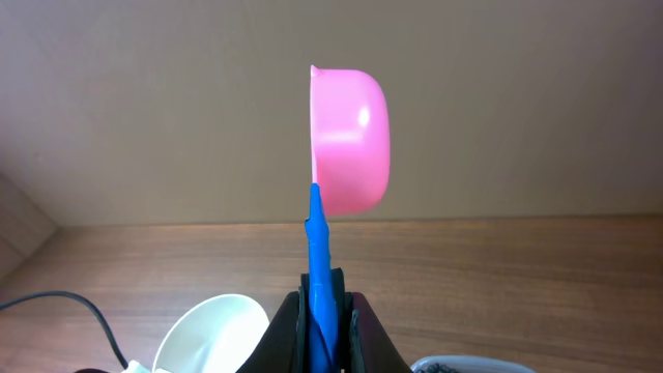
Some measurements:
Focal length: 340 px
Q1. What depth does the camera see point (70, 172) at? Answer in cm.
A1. Approx. 79.3 centimeters.

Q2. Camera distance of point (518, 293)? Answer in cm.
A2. Approx. 50.9 centimeters.

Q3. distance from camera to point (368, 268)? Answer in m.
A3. Approx. 0.610 meters.

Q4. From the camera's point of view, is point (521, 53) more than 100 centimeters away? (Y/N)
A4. N.

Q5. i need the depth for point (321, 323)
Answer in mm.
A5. Approx. 79 millimeters.

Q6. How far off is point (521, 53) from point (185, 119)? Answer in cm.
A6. Approx. 54.6 centimeters.

